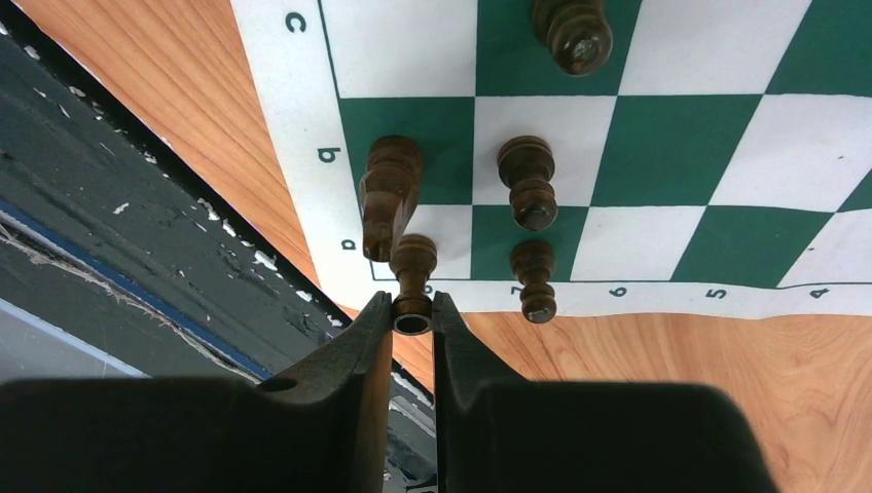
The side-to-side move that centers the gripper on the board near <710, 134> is 8.2 centimeters right.
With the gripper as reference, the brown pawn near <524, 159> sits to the right.
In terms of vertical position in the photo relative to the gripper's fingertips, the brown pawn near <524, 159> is further up.
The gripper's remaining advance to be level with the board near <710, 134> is 2.0 centimeters.
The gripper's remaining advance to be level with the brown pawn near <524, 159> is 1.5 centimeters.
